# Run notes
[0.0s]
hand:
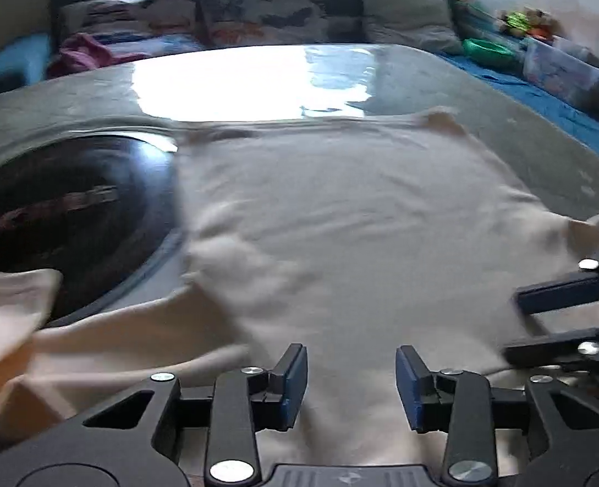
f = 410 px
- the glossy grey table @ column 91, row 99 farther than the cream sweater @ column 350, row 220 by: 15cm
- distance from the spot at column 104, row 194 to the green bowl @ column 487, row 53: 214cm
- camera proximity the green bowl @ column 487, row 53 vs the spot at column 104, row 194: the spot at column 104, row 194
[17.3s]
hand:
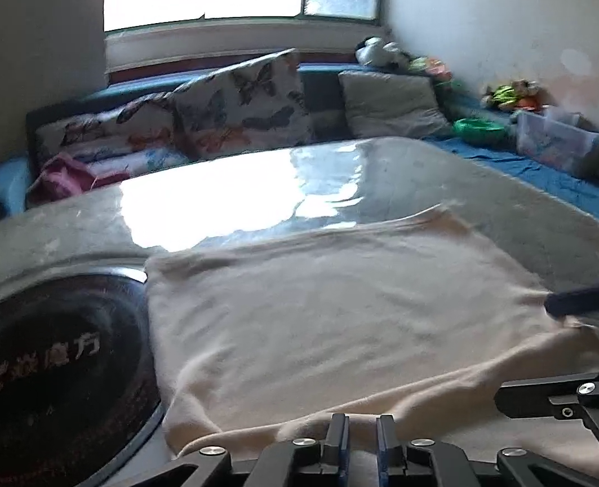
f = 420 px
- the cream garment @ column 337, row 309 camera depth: 27cm
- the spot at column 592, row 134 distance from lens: 158cm
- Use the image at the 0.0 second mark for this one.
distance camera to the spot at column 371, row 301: 21cm
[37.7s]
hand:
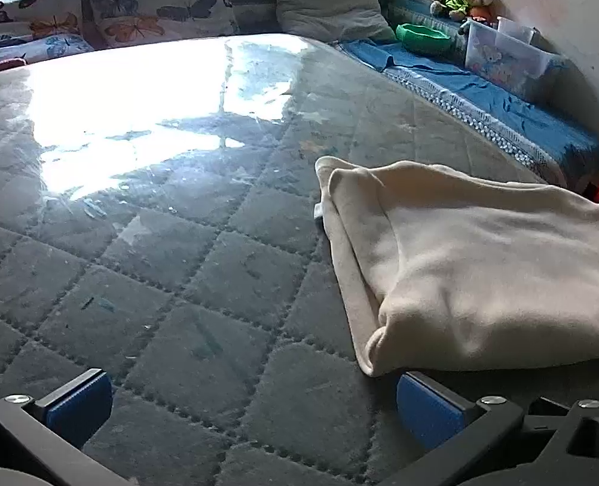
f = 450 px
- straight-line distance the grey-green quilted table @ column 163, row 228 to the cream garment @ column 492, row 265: 19cm
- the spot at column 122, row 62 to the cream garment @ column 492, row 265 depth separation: 22cm
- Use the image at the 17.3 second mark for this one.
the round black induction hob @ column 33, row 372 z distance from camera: 23cm
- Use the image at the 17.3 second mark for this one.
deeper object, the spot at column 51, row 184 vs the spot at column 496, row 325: the spot at column 51, row 184
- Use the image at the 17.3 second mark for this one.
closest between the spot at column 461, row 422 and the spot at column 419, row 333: the spot at column 461, row 422
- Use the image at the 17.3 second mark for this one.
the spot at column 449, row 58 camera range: 254cm
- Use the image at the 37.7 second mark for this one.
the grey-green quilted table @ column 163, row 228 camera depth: 25cm
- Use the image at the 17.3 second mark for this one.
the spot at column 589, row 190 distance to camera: 153cm
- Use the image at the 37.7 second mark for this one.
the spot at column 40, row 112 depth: 34cm
